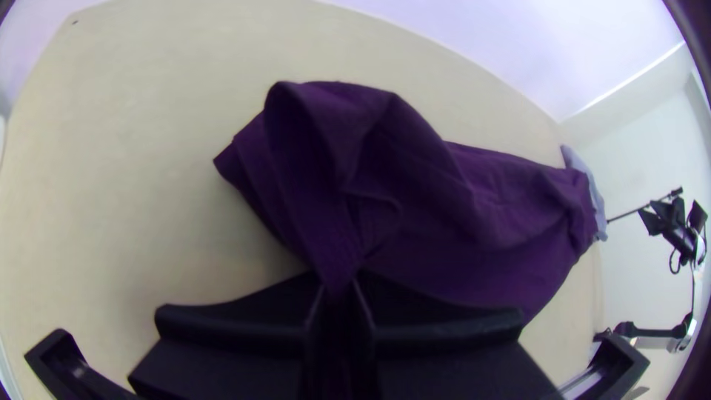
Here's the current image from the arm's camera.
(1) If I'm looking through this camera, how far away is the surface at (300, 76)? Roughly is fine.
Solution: Somewhere near 16cm.
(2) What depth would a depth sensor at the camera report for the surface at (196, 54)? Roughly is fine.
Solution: The camera is 13cm from the surface at (196, 54).
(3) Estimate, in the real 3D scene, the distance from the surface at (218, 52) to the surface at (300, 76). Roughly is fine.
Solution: 6cm or so.
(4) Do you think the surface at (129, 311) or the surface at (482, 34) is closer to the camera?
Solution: It's the surface at (129, 311).
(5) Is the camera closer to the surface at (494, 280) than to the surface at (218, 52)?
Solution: no
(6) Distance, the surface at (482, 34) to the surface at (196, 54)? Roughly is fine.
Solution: Approximately 53cm.
